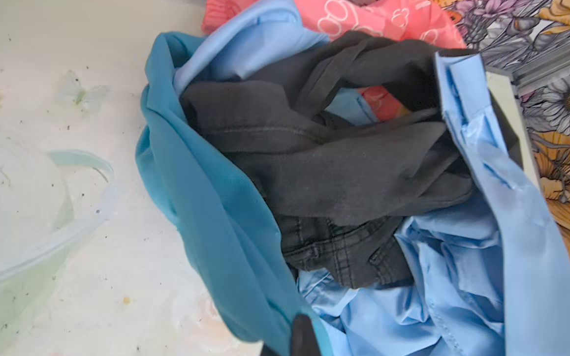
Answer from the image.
(1) Need depth of pixel (318, 259) from the camera.
Solution: About 0.293 meters.
(2) When you look at this photo, can you tell me which of the two, pixel (136, 8) or pixel (495, 0), is positioned farther away from the camera that took it?
Solution: pixel (495, 0)
(3) Please tell me the depth of pixel (224, 60) as seen from the camera.
Solution: I'd say 0.257 meters.
(4) is pixel (35, 352) closer than 0.6 meters to the camera
Write 1 for yes and 0 for no.
Solution: 1
(5) Now determine: pixel (490, 169) or pixel (294, 349), which is farther from the camera?
Solution: Pixel (490, 169) is the more distant one.
(6) Give an estimate of the distance between pixel (35, 352) and pixel (294, 349).
Solution: 0.289 meters
